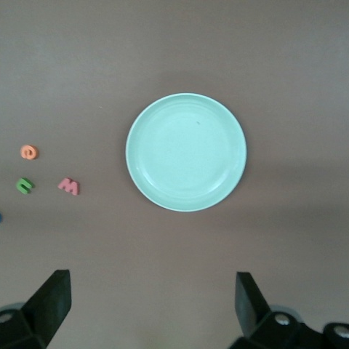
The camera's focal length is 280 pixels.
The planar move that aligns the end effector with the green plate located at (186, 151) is 1.4 inches to the right and 2.5 inches up.
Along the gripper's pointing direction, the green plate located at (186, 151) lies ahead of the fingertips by 13.0 inches.
